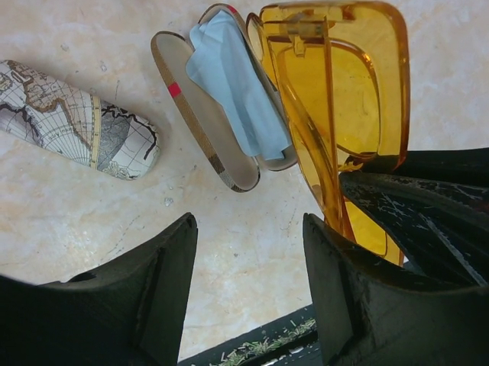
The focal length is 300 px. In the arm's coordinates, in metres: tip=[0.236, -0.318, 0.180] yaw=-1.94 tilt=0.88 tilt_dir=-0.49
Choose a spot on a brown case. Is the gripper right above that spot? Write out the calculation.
Brown case: pixel (204, 116)
Where the gripper would land: (229, 202)
Offset right in the picture ≈ -0.024 m
Offset up in the picture ≈ 0.080 m
Picture right, in the arm's axes = (cos(yaw), sin(yaw)) = (cos(-1.94), sin(-1.94)) = (-0.361, -0.933)
Picture up, in the arm's axes = (-sin(yaw), cos(yaw)) = (0.933, -0.361)
Move = offset right × picture right + offset up × picture up = -0.024 × (-0.361, -0.933) + 0.080 × (0.933, -0.361) = (0.083, -0.006) m
Goal = tip + move = (0.236, -0.318) + (0.083, -0.006) = (0.319, -0.324) m
Distance to move = √(0.083² + (-0.006)²) = 0.083 m
Lined up (within 0.02 m)? 0.083 ≥ 0.02, so no
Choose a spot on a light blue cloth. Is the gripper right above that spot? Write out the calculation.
Light blue cloth: pixel (219, 66)
Where the gripper would land: (229, 202)
Offset right in the picture ≈ -0.011 m
Offset up in the picture ≈ 0.133 m
Picture right, in the arm's axes = (cos(yaw), sin(yaw)) = (cos(-1.94), sin(-1.94)) = (-0.361, -0.933)
Picture up, in the arm's axes = (-sin(yaw), cos(yaw)) = (0.933, -0.361)
Move = offset right × picture right + offset up × picture up = -0.011 × (-0.361, -0.933) + 0.133 × (0.933, -0.361) = (0.128, -0.038) m
Goal = tip + move = (0.236, -0.318) + (0.128, -0.038) = (0.364, -0.356) m
Distance to move = √(0.128² + (-0.038)²) = 0.134 m
Lined up (within 0.02 m)? 0.134 ≥ 0.02, so no
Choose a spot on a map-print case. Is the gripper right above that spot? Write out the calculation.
Map-print case: pixel (51, 114)
Where the gripper would land: (229, 202)
Offset right in the picture ≈ -0.153 m
Offset up in the picture ≈ 0.078 m
Picture right, in the arm's axes = (cos(yaw), sin(yaw)) = (cos(-1.94), sin(-1.94)) = (-0.361, -0.933)
Picture up, in the arm's axes = (-sin(yaw), cos(yaw)) = (0.933, -0.361)
Move = offset right × picture right + offset up × picture up = -0.153 × (-0.361, -0.933) + 0.078 × (0.933, -0.361) = (0.128, 0.115) m
Goal = tip + move = (0.236, -0.318) + (0.128, 0.115) = (0.364, -0.203) m
Distance to move = √(0.128² + 0.115²) = 0.172 m
Lined up (within 0.02 m)? 0.172 ≥ 0.02, so no
